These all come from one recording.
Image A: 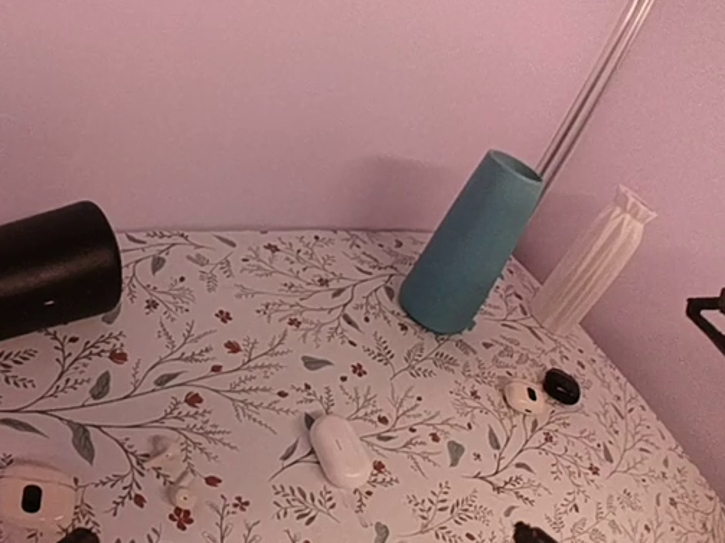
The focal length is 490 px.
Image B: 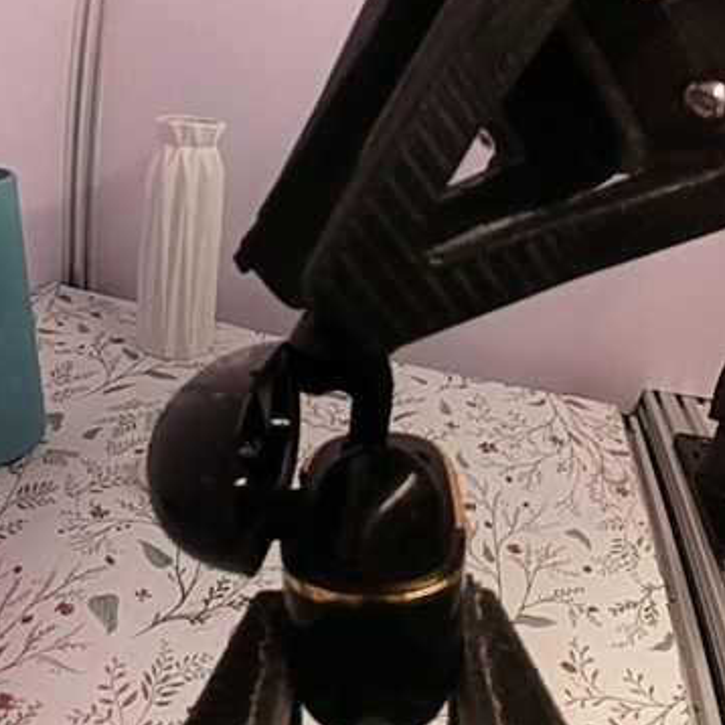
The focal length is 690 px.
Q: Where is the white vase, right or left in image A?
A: right
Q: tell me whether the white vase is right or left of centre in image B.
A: left
